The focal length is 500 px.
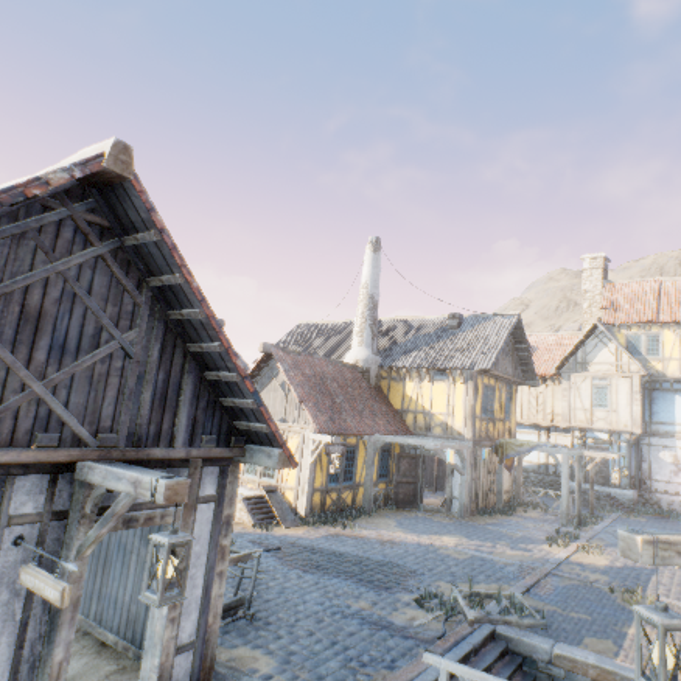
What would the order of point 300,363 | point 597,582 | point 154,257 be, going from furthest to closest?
point 300,363 → point 597,582 → point 154,257

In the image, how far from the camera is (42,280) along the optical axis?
4.94m

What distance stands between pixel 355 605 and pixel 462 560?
16.1ft

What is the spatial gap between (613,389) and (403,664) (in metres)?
23.5

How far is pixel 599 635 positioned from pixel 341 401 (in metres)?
11.3

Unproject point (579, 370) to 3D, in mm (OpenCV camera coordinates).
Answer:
(13860, 1729, 28152)

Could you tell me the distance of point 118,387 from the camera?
556cm

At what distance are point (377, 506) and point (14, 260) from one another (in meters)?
17.4

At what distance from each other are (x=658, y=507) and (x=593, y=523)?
7642 millimetres

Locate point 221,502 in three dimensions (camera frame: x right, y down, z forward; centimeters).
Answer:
(-158, 218, 695)

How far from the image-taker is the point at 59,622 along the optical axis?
508cm

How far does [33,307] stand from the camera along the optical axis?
488 cm

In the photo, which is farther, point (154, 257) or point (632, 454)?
point (632, 454)

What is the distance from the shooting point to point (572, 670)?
860 cm

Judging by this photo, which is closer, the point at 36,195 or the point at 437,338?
the point at 36,195

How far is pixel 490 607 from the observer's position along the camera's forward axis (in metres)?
10.4

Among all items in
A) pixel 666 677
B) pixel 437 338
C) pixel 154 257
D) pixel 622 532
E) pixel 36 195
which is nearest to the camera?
pixel 666 677

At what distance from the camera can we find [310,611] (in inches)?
380

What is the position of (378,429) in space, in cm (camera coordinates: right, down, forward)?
(156, 351, 1988)

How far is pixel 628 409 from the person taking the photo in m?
26.0

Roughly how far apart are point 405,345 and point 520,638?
15.4 meters

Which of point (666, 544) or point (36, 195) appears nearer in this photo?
point (666, 544)

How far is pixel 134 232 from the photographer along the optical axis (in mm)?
5395
